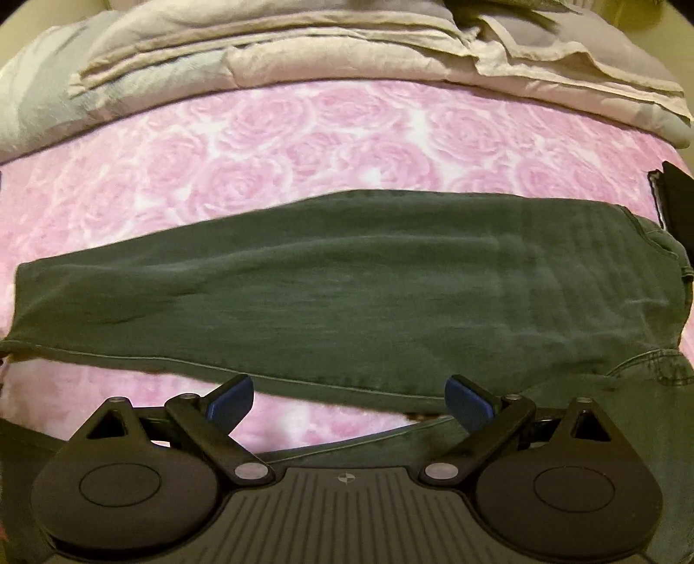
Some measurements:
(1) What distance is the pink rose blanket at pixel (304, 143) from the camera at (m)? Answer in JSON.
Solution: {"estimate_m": 0.373}
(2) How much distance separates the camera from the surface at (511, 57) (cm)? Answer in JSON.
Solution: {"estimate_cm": 36.9}
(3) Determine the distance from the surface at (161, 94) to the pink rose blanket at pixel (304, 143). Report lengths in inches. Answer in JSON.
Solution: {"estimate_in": 12.5}
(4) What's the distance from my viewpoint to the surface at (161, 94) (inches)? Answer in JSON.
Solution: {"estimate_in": 16.4}
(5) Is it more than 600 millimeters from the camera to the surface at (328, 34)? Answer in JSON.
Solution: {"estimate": false}
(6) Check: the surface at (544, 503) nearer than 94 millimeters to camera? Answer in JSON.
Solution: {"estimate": true}
